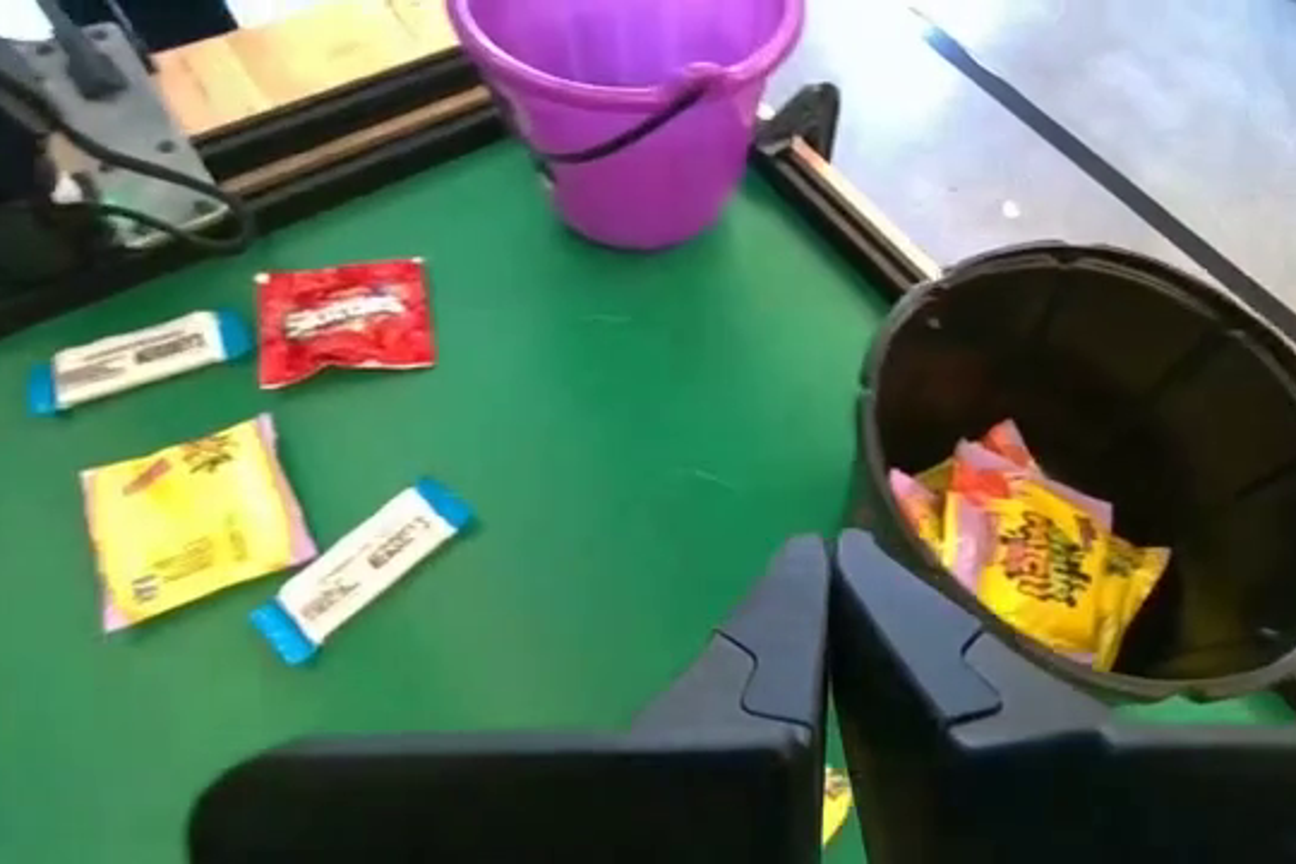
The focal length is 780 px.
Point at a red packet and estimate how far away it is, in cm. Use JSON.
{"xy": [344, 315], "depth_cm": 40.4}
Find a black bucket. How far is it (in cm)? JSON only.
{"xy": [1074, 339], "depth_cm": 34.3}
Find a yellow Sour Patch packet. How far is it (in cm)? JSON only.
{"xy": [195, 517], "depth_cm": 34.4}
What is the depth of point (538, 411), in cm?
39.9
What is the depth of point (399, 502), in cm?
35.9
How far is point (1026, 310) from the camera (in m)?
0.33
